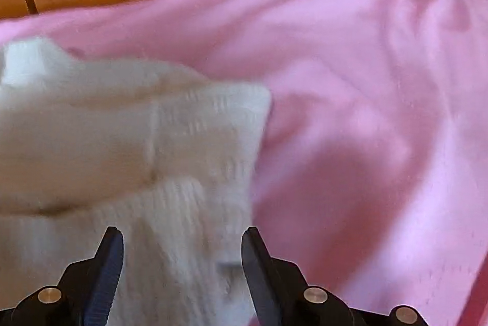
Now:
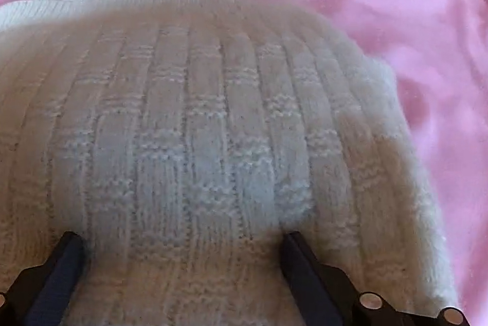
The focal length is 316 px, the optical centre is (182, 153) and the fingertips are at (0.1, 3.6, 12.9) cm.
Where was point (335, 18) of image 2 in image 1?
[235, 45]
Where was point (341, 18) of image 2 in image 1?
[243, 43]
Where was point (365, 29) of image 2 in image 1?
[265, 49]
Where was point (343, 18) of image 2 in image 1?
[245, 42]
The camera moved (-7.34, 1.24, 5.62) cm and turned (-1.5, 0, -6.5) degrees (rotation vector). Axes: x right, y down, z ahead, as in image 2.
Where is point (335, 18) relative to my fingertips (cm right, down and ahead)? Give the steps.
Match in image 1: (235, 45)
Lens distortion: too large to triangulate
Estimated depth ≈ 25.0 cm
Right of the camera ≈ 14.3 cm
Down from the camera ≈ -12.6 cm
From the fingertips = (right, down, depth) - fingertips = (14.3, -12.6, 25.0) - (0.1, 3.6, 12.9) = (14.2, -16.2, 12.1) cm
Is that point where the fingertips would close? no
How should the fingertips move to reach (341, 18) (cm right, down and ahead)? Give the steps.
Match in image 1: (243, 43)
Lens distortion: too large to triangulate
Estimated depth ≈ 24.9 cm
Right of the camera ≈ 15.0 cm
Down from the camera ≈ -12.6 cm
From the fingertips = (right, down, depth) - fingertips = (15.0, -12.6, 24.9) - (0.1, 3.6, 12.9) = (14.9, -16.2, 12.0) cm
Is that point where the fingertips would close? no
